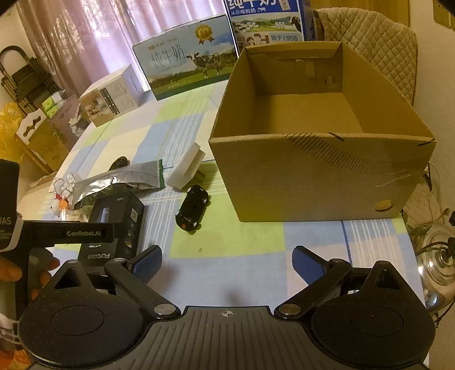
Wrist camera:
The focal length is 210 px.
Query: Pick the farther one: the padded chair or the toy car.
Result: padded chair
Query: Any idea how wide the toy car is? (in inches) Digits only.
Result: 1.3
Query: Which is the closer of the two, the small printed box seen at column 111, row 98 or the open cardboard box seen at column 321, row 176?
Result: open cardboard box
